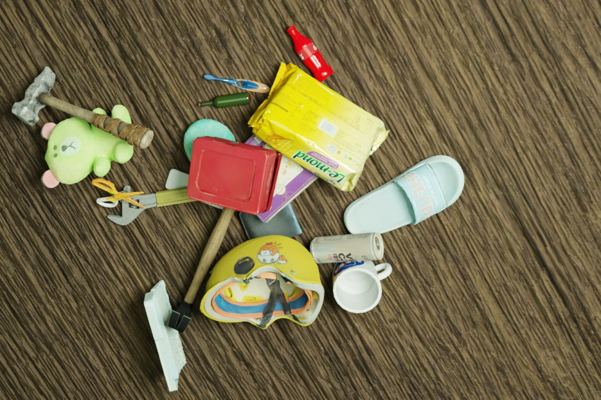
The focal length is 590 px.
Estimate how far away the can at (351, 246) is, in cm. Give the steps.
Edges: (309, 250), (383, 245)
True size ≈ 14.6 cm
Apparent size = √((383 - 309)² + (250 - 245)²) = 74 px
Distance = focal length × true size / apparent size = 590 × 14.6 / 74 = 116.4 cm
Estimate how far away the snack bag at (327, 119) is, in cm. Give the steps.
Edges: (271, 86), (375, 151)
True size ≈ 23.0 cm
Apparent size = √((375 - 271)² + (151 - 86)²) = 123 px
Distance = focal length × true size / apparent size = 590 × 23.0 / 123 = 110.3 cm
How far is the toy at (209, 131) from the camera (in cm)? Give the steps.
Edges: (184, 149), (230, 130)
True size ≈ 10.1 cm
Apparent size = √((230 - 184)² + (149 - 130)²) = 50 px
Distance = focal length × true size / apparent size = 590 × 10.1 / 50 = 119.2 cm
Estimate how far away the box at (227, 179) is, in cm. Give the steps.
Edges: (189, 164), (275, 183)
True size ≈ 16.7 cm
Apparent size = √((275 - 189)² + (183 - 164)²) = 88 px
Distance = focal length × true size / apparent size = 590 × 16.7 / 88 = 112.0 cm
